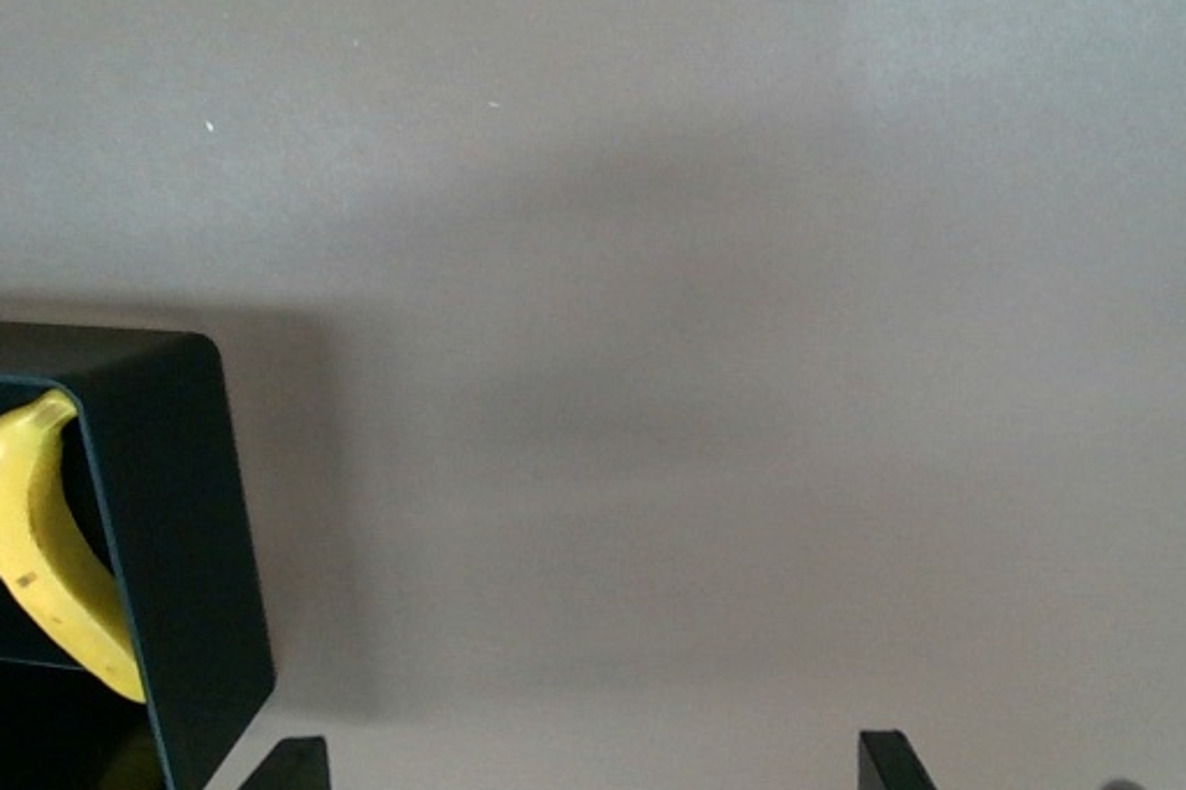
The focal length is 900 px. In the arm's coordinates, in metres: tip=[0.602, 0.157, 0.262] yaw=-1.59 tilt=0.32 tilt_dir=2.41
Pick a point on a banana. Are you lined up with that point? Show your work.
Banana: pixel (40, 559)
Where the gripper would land: (744, 357)
Error right in the picture ≈ -0.348 m
Error up in the picture ≈ -0.105 m
Picture right, in the arm's axes = (cos(yaw), sin(yaw)) = (cos(-1.59), sin(-1.59)) = (-0.019, -1.000)
Picture up, in the arm's axes = (-sin(yaw), cos(yaw)) = (1.000, -0.019)
Move = error right × picture right + error up × picture up = -0.348 × (-0.019, -1.000) + (-0.105) × (1.000, -0.019) = (-0.098, 0.350) m
Target = tip + move = (0.602, 0.157) + (-0.098, 0.350) = (0.504, 0.507) m
Length of the move = √((-0.098)² + 0.350²) = 0.363 m
Lined up (within 0.02 m)? 0.363 ≥ 0.02, so no
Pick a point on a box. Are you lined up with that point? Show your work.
Box: pixel (198, 559)
Where the gripper would land: (744, 357)
Error right in the picture ≈ -0.255 m
Error up in the picture ≈ -0.096 m
Picture right, in the arm's axes = (cos(yaw), sin(yaw)) = (cos(-1.59), sin(-1.59)) = (-0.019, -1.000)
Picture up, in the arm's axes = (-sin(yaw), cos(yaw)) = (1.000, -0.019)
Move = error right × picture right + error up × picture up = -0.255 × (-0.019, -1.000) + (-0.096) × (1.000, -0.019) = (-0.091, 0.257) m
Target = tip + move = (0.602, 0.157) + (-0.091, 0.257) = (0.511, 0.414) m
Length of the move = √((-0.091)² + 0.257²) = 0.273 m
Lined up (within 0.02 m)? 0.273 ≥ 0.02, so no
